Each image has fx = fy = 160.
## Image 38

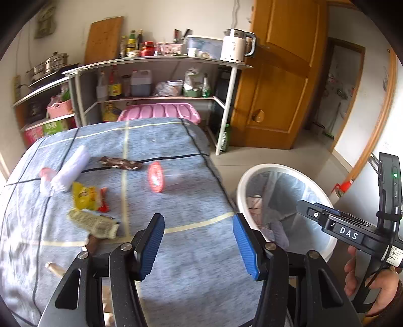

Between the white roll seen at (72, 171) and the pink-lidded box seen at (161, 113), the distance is 846 mm.
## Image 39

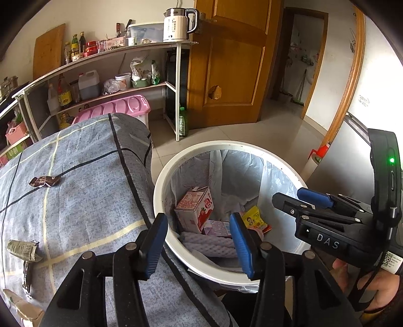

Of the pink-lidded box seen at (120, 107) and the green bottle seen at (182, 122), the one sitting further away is the green bottle.
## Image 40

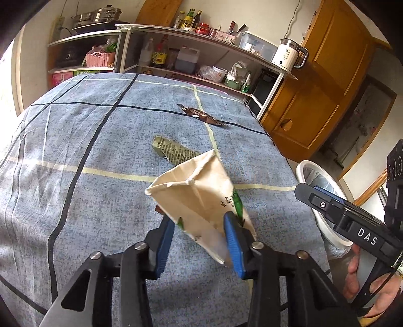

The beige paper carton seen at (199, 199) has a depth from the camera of 104 mm.
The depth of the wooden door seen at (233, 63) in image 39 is 952 mm.
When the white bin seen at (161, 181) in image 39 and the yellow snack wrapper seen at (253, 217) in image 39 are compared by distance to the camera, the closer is the white bin.
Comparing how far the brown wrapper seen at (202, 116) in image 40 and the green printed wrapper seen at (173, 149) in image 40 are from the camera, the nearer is the green printed wrapper.
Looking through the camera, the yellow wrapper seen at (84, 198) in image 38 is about 177 mm away.
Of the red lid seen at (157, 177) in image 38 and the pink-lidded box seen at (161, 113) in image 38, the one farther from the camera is the pink-lidded box.
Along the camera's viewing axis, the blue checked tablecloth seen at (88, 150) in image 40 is 149 mm out.
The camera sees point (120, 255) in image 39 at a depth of 64 mm.
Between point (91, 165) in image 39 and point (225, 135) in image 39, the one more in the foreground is point (91, 165) in image 39.
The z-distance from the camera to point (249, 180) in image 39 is 322 mm.
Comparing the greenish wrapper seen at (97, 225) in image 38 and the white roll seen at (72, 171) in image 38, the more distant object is the white roll.
